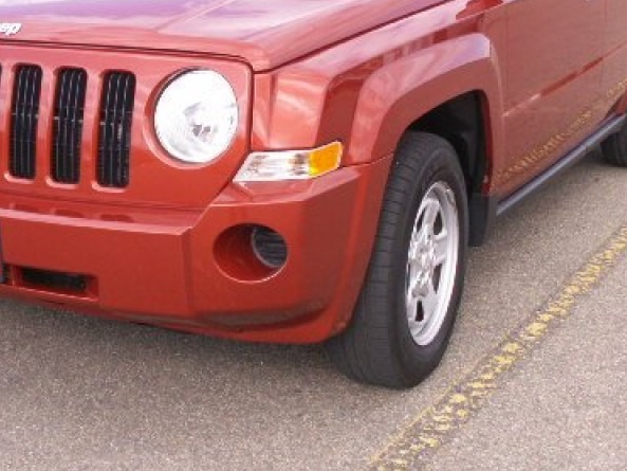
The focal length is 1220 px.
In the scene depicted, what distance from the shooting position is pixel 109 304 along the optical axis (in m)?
3.34

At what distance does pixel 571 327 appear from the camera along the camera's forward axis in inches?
175

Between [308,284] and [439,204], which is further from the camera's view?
[439,204]

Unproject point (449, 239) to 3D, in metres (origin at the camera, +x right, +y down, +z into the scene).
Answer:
(0.45, 0.01, 4.10)

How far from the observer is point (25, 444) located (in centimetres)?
354

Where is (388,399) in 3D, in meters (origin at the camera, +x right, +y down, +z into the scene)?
(0.23, 0.51, 3.85)

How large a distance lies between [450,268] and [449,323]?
7.2 inches

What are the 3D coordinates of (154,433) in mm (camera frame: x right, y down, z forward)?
(-468, 583, 3614)

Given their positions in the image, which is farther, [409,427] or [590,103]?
[590,103]

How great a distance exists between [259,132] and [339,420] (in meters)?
1.00

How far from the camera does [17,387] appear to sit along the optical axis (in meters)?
3.92

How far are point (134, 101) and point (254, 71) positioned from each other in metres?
0.33

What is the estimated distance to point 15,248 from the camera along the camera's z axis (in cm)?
337

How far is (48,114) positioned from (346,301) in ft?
3.20

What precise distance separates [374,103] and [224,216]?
0.56 meters

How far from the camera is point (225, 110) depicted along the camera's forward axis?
3220 mm

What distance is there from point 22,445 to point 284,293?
3.05 ft

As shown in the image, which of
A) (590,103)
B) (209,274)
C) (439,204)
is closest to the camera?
(209,274)

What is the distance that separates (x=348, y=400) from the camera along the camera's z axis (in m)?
3.84

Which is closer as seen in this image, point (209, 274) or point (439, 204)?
point (209, 274)

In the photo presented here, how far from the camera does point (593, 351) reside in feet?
13.9

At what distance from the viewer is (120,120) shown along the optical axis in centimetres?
327

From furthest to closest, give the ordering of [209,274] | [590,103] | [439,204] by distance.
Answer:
1. [590,103]
2. [439,204]
3. [209,274]
